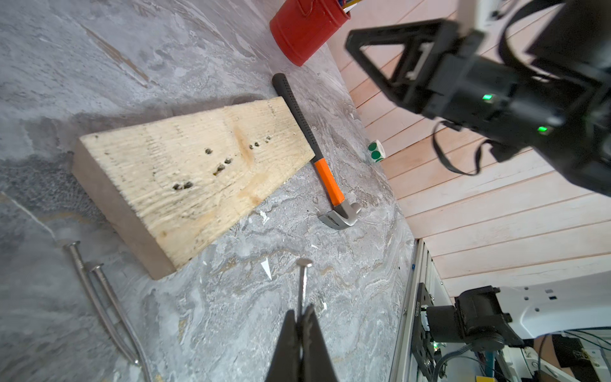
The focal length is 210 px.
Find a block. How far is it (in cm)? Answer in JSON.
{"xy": [158, 158], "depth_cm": 12.7}
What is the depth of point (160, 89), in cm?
18.7
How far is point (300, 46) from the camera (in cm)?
38.2
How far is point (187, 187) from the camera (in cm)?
13.5
